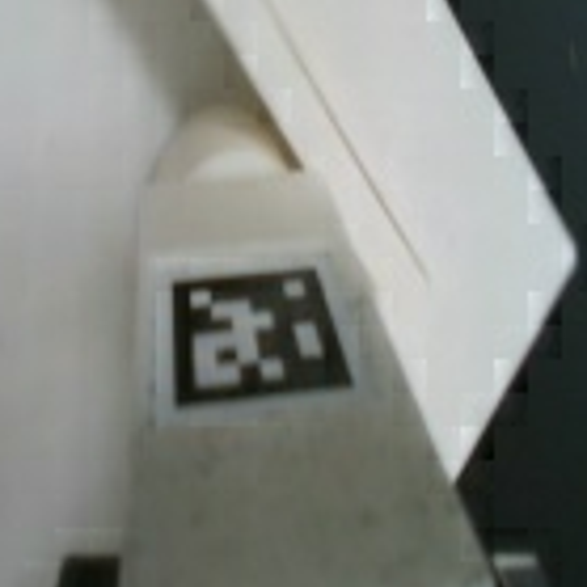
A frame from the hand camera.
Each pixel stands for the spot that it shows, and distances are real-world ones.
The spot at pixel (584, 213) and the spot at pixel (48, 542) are 5.1 inches apart.
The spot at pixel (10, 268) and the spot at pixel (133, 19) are 1.5 inches apart.
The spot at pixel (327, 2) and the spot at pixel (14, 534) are 3.8 inches apart.
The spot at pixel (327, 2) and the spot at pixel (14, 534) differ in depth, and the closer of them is the spot at pixel (327, 2).
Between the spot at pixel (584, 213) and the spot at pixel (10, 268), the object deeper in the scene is the spot at pixel (584, 213).
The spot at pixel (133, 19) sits 5.1 inches from the camera.
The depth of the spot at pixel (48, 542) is 5.8 inches.
